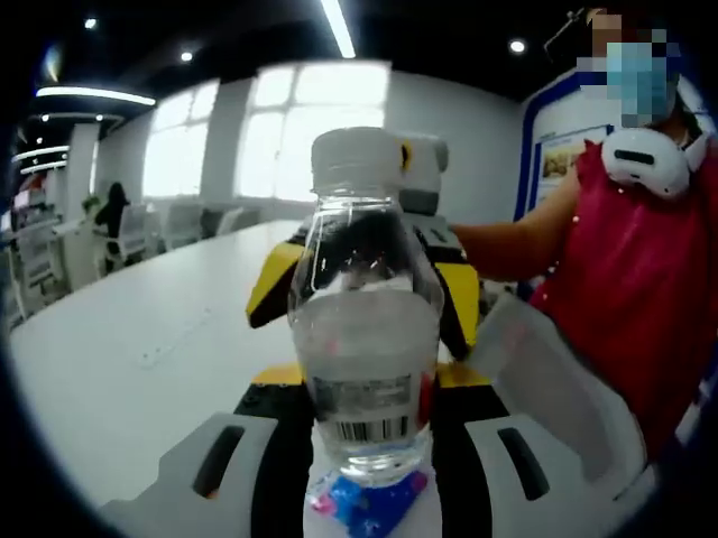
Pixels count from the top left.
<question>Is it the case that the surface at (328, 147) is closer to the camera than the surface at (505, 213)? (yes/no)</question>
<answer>yes</answer>
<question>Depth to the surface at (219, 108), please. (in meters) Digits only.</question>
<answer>2.24</answer>
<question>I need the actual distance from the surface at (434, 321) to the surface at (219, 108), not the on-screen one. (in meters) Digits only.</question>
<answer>3.67</answer>
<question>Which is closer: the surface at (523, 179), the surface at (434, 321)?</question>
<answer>surface at (434, 321)</answer>
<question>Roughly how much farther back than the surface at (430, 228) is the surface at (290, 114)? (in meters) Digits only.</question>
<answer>2.13</answer>
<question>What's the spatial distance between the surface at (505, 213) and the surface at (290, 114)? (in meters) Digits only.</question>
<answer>2.70</answer>
